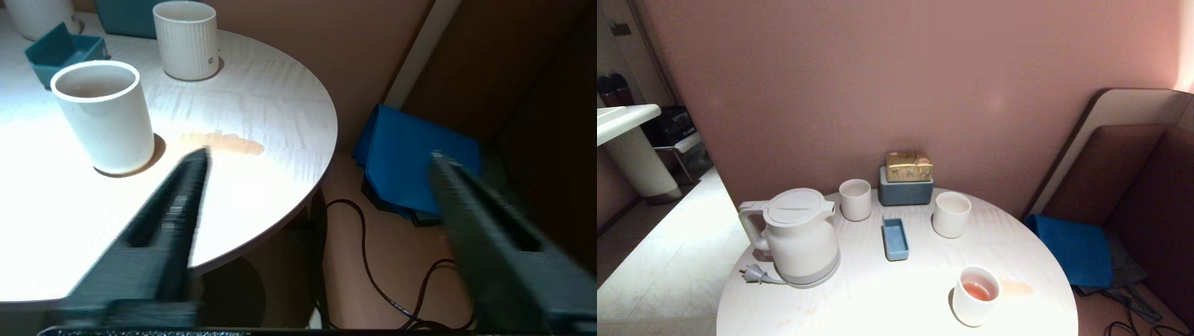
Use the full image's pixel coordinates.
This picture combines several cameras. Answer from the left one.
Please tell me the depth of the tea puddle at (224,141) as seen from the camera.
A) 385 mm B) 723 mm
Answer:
A
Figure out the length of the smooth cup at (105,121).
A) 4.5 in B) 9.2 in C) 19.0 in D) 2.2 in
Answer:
A
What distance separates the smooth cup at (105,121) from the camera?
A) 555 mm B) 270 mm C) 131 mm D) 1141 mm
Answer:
B
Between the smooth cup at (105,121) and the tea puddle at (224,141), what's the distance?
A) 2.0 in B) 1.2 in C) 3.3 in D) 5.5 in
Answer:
D
